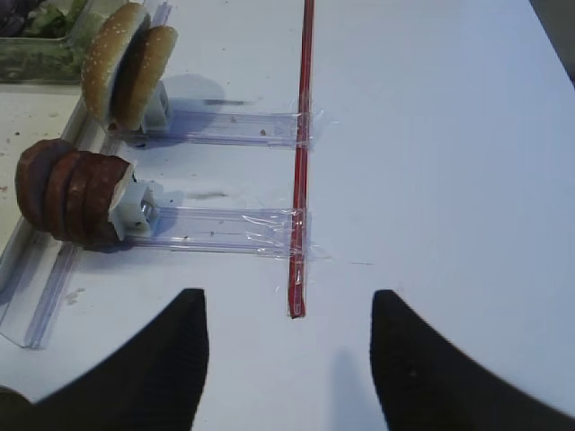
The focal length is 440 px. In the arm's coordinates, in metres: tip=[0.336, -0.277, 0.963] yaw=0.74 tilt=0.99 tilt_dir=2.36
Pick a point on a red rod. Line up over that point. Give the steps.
Red rod: at (301, 162)
Spot straight below the gripper: (306, 421)
Error right in the image ≈ -0.001 m
Error up in the image ≈ 0.192 m
Image right, in the arm's axes = (cos(yaw), sin(yaw)) = (cos(0.74), sin(0.74)) = (0.738, 0.674)
Image up, in the arm's axes = (-sin(yaw), cos(yaw)) = (-0.674, 0.738)
Move = error right * image right + error up * image up = -0.001 * (0.738, 0.674) + 0.192 * (-0.674, 0.738) = (-0.130, 0.141) m
New position = tip + move = (0.336, -0.277) + (-0.130, 0.141) = (0.206, -0.136) m
Distance to move = sqrt((-0.130)^2 + 0.141^2) = 0.192 m
Lined up to begin with (within 0.02 m)? 0.192 >= 0.02, so no
